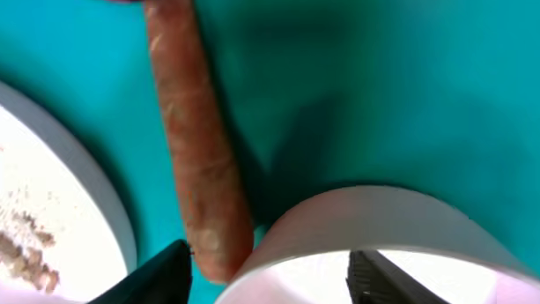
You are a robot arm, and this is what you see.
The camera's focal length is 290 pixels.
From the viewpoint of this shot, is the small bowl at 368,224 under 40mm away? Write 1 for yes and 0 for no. 0
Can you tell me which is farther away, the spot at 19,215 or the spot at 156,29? Comparing the spot at 156,29 and the spot at 19,215, the more distant object is the spot at 19,215.
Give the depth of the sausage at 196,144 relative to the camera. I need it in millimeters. The estimated depth of the sausage at 196,144 from the camera is 99mm.
